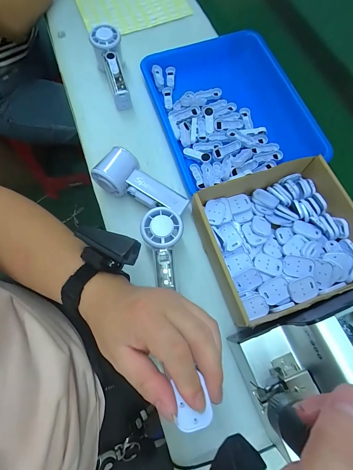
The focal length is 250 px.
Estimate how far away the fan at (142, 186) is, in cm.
39.1
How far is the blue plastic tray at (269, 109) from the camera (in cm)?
47.0
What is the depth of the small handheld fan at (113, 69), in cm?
47.0
